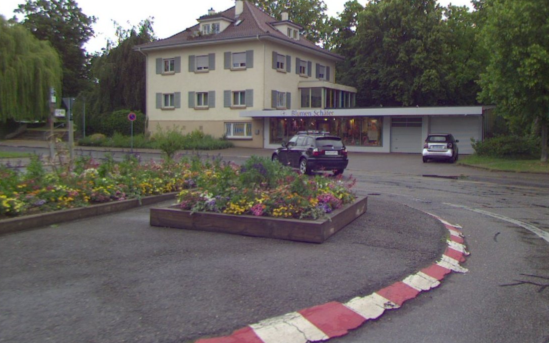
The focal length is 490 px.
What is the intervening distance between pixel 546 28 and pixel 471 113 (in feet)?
38.1

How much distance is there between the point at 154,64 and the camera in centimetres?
4664

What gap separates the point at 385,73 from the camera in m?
47.9

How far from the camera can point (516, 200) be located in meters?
11.7

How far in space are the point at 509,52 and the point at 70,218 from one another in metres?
20.0

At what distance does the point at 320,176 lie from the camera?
7.88 m

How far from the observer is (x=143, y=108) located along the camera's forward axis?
47.6 meters

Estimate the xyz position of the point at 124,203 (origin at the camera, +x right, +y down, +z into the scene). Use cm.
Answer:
(-249, 50, 836)

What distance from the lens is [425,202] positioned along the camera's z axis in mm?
10999

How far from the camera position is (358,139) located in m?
36.4

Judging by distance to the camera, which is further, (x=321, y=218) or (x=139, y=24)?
(x=139, y=24)

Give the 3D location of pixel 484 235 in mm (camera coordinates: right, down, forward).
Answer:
(3198, 926, 7400)

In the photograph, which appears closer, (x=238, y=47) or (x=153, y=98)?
(x=238, y=47)

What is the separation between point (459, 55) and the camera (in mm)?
47554

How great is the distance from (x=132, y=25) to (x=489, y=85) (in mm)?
40562

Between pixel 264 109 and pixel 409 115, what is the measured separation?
11209 millimetres

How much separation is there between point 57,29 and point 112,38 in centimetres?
2619

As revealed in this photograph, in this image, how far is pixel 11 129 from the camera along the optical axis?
61.2m

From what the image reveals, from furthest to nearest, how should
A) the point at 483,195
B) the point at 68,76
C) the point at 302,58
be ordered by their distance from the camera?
the point at 68,76 → the point at 302,58 → the point at 483,195

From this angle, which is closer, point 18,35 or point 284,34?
point 284,34

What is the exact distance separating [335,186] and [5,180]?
4887 millimetres

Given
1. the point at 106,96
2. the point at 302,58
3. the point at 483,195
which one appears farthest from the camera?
the point at 106,96

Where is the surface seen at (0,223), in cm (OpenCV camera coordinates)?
(-340, 61, 637)
